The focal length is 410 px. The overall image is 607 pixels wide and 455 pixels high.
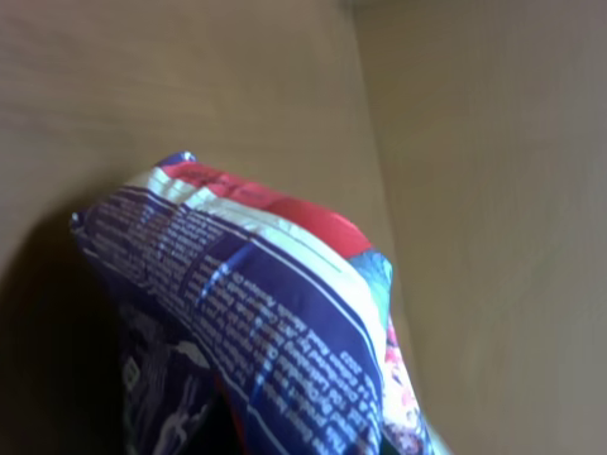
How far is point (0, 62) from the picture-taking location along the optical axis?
0.409ft

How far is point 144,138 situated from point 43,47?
4.9cm

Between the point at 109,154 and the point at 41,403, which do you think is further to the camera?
the point at 109,154

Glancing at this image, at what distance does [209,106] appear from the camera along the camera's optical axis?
8.63 inches

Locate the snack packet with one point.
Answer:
(252, 315)

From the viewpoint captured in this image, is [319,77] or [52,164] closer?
[52,164]

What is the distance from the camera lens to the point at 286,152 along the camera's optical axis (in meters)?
0.291

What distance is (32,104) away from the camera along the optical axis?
132 mm

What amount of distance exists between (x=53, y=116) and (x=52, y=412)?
9.8 cm

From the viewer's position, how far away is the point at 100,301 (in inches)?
5.68

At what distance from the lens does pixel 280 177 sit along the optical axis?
0.278 metres

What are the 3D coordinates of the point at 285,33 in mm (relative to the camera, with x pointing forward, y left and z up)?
(321, 15, 153)

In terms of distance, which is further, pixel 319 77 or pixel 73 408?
pixel 319 77

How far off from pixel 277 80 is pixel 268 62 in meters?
0.014

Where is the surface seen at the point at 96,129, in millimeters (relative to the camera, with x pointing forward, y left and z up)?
(153, 79, 38)

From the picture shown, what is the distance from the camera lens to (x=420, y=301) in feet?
1.637

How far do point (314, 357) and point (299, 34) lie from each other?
13.08 inches

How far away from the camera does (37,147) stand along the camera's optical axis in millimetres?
132
